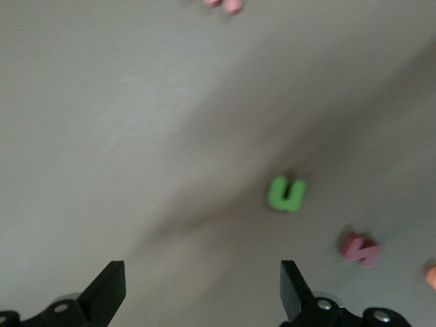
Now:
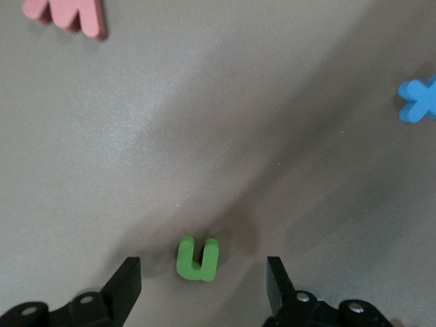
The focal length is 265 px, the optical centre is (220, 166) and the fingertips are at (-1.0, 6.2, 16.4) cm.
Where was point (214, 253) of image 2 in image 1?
[300, 190]
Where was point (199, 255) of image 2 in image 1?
[286, 190]
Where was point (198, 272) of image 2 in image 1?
[285, 203]
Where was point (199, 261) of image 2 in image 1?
[285, 195]
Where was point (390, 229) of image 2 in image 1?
out of view
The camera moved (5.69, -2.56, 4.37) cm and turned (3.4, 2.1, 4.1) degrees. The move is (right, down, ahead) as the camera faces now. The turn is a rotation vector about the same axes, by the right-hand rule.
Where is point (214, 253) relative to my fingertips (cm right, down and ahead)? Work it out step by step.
In image 1: (300, 190)
Lens distortion: small
Without the rotation = (300, 190) rotated by (-3.4, -2.1, -4.1) degrees = (292, 200)
Parallax in x = 292 - 214 = 78 px
Pixels from centre = 292 - 220 = 72 px
Depth = (focal length × move right - pixels from centre × move ahead) / parallax = (265 × 5.69 - 72 × 4.37) / 78 = (1507.85 - 314.64) / 78 = 1193.21 / 78 = 15.3 cm
Right of the camera = (x - centre x) × depth / focal length = (214 - 220) × 15.3 / 265 = -0.3 cm
Down from the camera = (y - centre y) × depth / focal length = (253 - 166) × 15.3 / 265 = 5.0 cm
From the fingertips = (right, down, depth) - fingertips = (-0.3, 5.0, 15.3) - (-1.0, 6.2, 16.4) = (0.7, -1.2, -1.1) cm
Between the fingers? maybe
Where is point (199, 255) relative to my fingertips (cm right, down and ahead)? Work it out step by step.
In image 1: (286, 190)
Lens distortion: small
Without the rotation = (286, 190) rotated by (-3.4, -2.1, -4.1) degrees = (278, 201)
Parallax in x = 278 - 199 = 79 px
Pixels from centre = 278 - 220 = 58 px
Depth = (focal length × move right - pixels from centre × move ahead) / parallax = (265 × 5.69 - 58 × 4.37) / 79 = (1507.85 - 253.46) / 79 = 1254.39 / 79 = 15.9 cm
Right of the camera = (x - centre x) × depth / focal length = (199 - 220) × 15.9 / 265 = -1.3 cm
Down from the camera = (y - centre y) × depth / focal length = (255 - 166) × 15.9 / 265 = 5.3 cm
From the fingertips = (right, down, depth) - fingertips = (-1.3, 5.3, 15.9) - (-1.0, 6.2, 16.4) = (-0.3, -0.9, -0.5) cm
Between the fingers? yes
